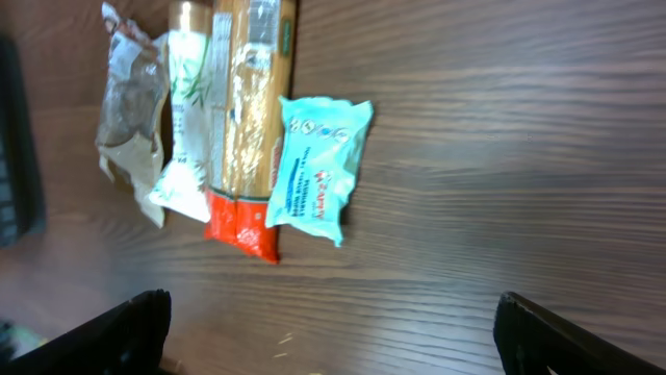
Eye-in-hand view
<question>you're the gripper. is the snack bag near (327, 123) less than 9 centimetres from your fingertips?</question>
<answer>No</answer>
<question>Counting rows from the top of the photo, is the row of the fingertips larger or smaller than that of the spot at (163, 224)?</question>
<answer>Larger</answer>
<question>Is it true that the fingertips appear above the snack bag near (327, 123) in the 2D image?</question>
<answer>No</answer>
